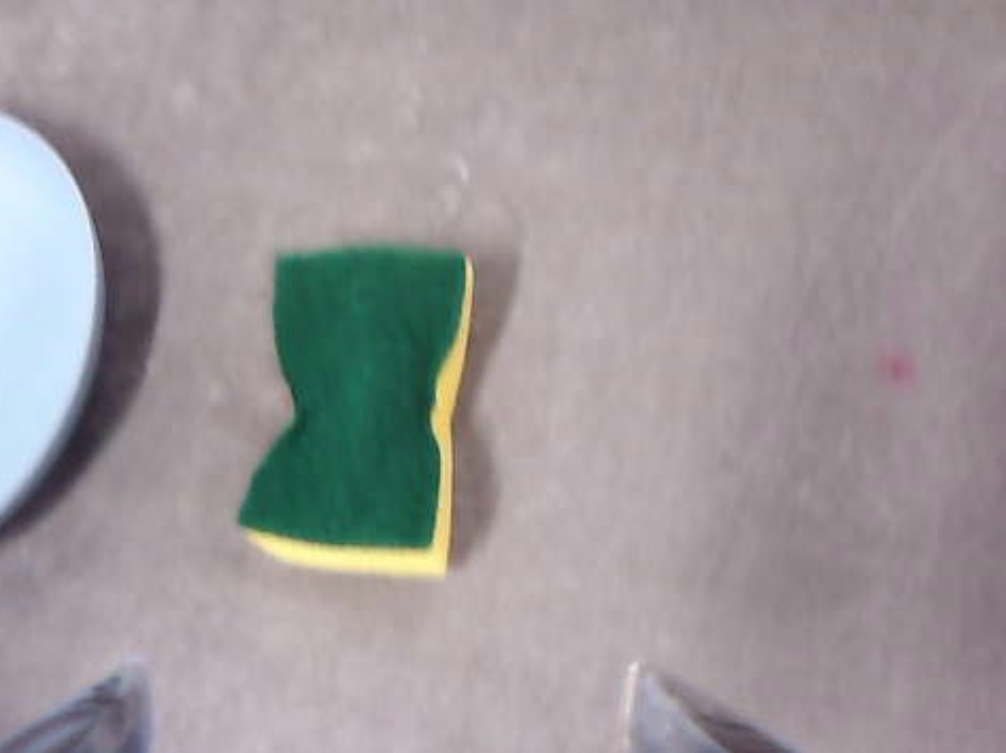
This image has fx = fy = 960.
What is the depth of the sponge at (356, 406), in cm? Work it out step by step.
True span ≈ 10.6 cm
Endpoints: (342, 570), (371, 246)
Span in pixels = √((371 − 342)² + (570 − 246)²) = 325 px
Distance from the camera = focal length × true span / span in pixels = 960 × 10.6 / 325 = 31.3 cm
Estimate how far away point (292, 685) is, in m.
0.326
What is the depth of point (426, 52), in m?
0.366
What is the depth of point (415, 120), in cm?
36.1
